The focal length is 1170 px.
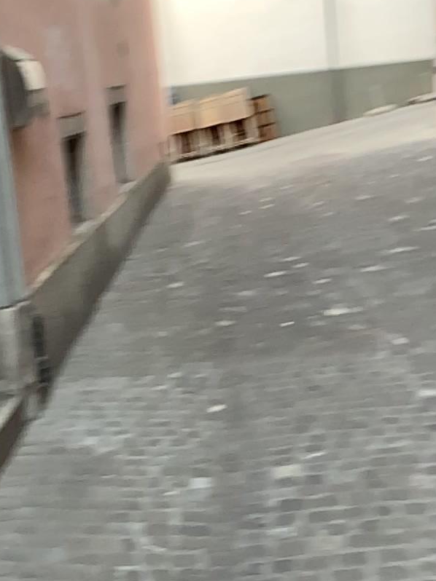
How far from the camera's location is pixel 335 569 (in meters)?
3.25

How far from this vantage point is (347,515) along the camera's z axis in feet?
11.8

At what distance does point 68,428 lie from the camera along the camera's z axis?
14.7ft

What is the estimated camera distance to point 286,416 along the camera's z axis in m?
4.54

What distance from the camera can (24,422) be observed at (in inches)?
177

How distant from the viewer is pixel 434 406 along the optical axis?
4476 mm
